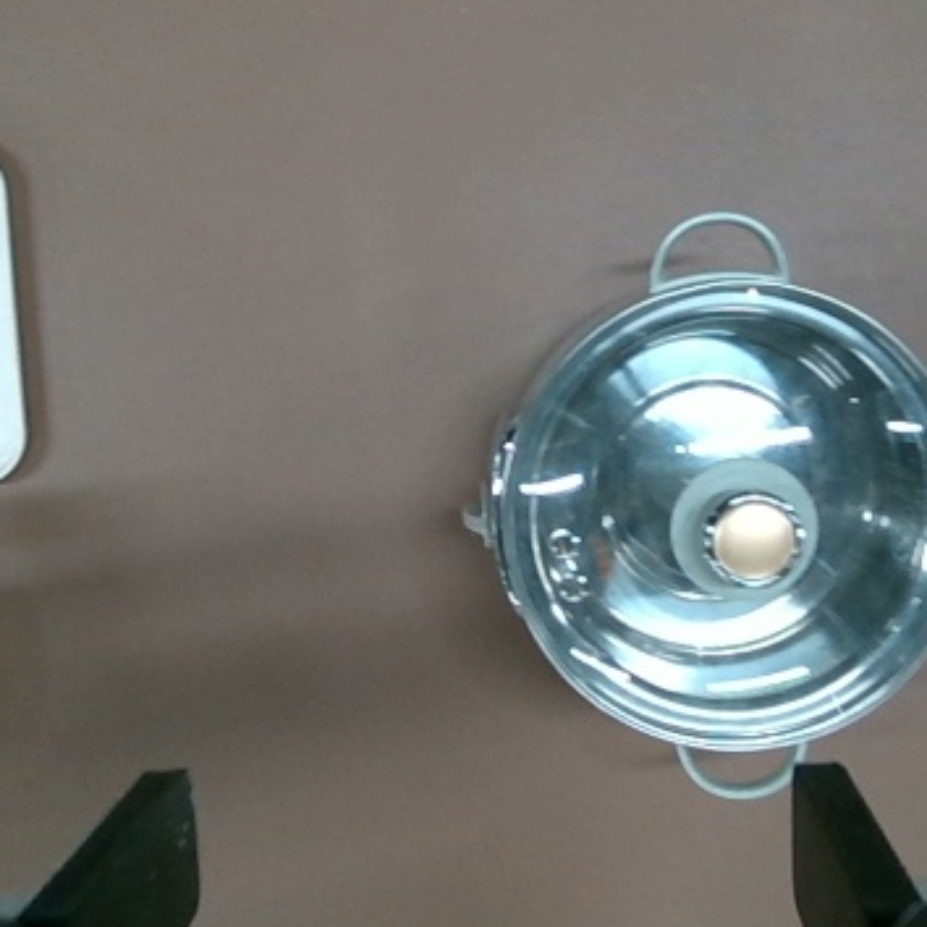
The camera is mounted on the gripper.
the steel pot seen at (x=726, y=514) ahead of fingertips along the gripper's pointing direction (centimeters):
30.0
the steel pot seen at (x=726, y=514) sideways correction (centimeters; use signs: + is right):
8.9
